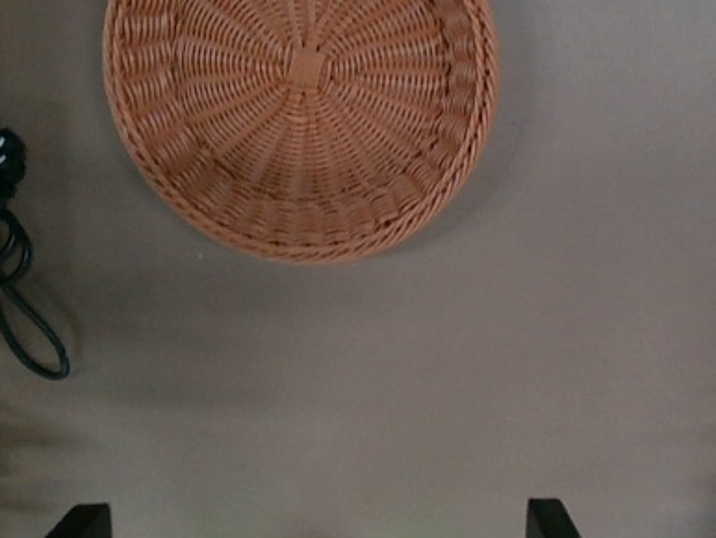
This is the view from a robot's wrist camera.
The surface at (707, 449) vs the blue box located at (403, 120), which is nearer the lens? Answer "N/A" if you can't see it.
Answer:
N/A
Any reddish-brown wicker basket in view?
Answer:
yes
